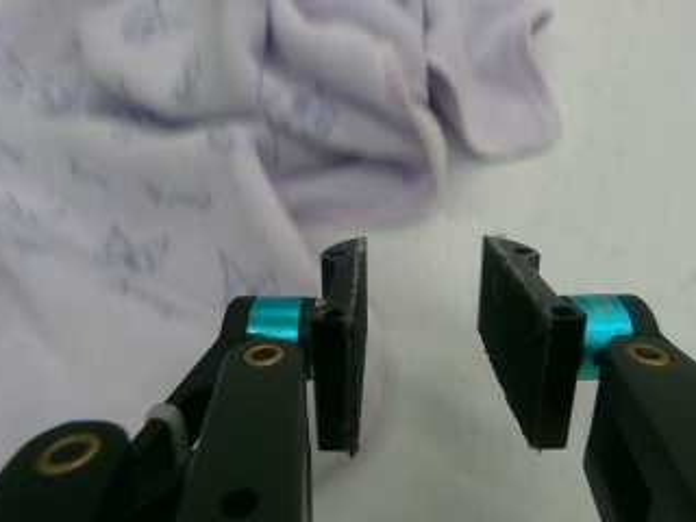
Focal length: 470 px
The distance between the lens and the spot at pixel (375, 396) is 5.4in.
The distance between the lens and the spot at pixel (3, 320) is 6.5in.
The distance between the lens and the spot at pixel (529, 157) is 6.9in.
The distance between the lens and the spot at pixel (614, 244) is 5.9in.
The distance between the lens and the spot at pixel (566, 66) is 7.8in.
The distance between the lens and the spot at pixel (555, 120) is 7.2in.
